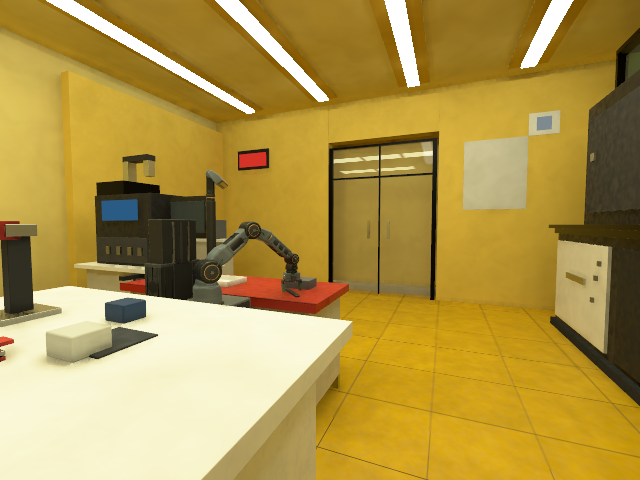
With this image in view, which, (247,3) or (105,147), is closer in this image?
(247,3)

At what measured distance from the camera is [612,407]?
1961 mm

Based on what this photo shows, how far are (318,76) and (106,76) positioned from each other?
2924 millimetres

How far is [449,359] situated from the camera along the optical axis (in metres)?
2.660

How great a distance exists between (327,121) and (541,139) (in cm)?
318.5

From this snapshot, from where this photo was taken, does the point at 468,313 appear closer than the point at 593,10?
No

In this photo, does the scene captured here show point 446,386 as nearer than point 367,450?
No

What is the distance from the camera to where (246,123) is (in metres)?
5.924

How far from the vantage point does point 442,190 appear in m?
4.642

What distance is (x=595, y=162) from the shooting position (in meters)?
3.016

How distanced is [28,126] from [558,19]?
569.6cm

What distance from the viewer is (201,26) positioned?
3181mm

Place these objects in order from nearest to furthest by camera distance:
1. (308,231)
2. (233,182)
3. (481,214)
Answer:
1. (481,214)
2. (308,231)
3. (233,182)

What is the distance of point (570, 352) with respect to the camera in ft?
9.207

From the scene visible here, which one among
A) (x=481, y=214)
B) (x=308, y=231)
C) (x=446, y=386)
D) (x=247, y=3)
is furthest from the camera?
(x=308, y=231)

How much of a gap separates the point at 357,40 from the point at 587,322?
3666 millimetres

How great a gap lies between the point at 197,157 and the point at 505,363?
5409mm

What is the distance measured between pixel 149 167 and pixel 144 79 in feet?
6.898

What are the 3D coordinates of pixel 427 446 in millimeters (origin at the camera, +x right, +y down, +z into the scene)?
(572, 1098, 1616)

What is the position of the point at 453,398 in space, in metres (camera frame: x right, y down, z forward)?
(0.906, 1.076, 2.063)

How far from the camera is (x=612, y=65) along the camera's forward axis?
3.826m

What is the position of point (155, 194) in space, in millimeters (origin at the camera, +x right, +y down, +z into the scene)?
(-1580, -437, 2919)

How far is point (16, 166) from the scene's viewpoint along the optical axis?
3.331 meters
